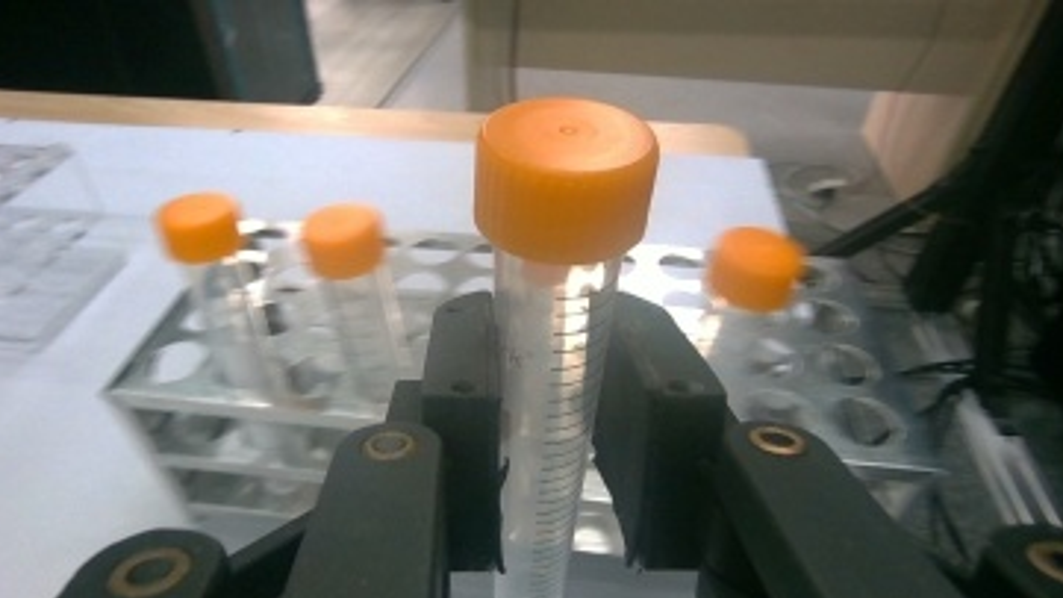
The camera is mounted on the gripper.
[request] Is the centrifuge tube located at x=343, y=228 supposed to come closer to the camera or go farther from the camera to get to the orange cap located at x=563, y=148?
[reply] closer
[request] in this photo, which way does the centrifuge tube have to slide to end up at the orange cap located at x=563, y=148: right or left?
[reply] right
[request] Would a 2 inches gap between the fingers be too small for the centrifuge tube?
[reply] no
